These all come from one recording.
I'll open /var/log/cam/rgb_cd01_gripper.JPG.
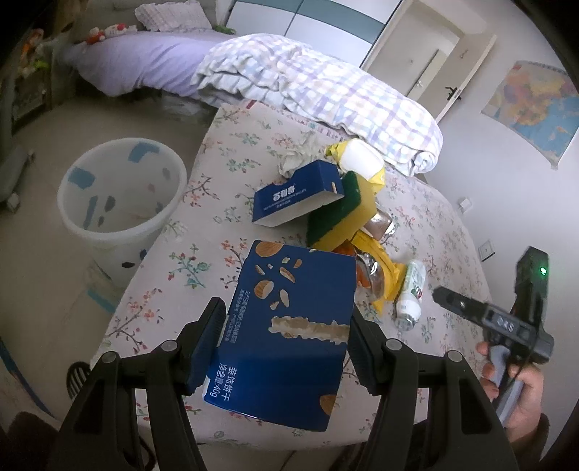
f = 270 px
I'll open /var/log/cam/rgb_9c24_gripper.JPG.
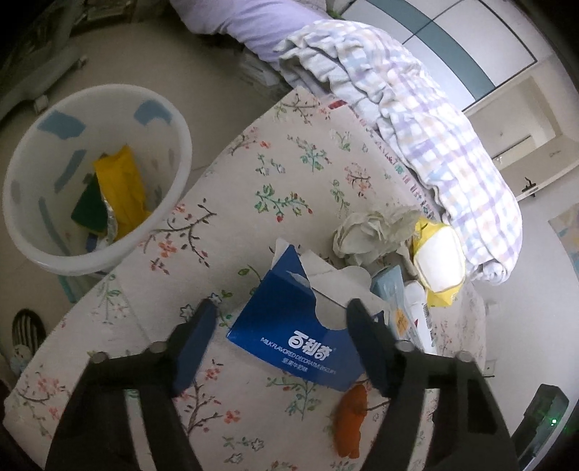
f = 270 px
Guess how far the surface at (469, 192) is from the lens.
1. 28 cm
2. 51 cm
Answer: 1
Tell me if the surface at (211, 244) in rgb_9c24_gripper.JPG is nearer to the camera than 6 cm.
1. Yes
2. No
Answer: 2
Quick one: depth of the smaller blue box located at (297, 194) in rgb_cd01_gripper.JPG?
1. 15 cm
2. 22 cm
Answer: 2
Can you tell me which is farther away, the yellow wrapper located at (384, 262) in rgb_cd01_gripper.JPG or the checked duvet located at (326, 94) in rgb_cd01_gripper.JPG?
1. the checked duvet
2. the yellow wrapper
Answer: 1
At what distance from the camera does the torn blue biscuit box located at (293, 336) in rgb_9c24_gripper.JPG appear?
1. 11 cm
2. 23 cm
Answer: 1
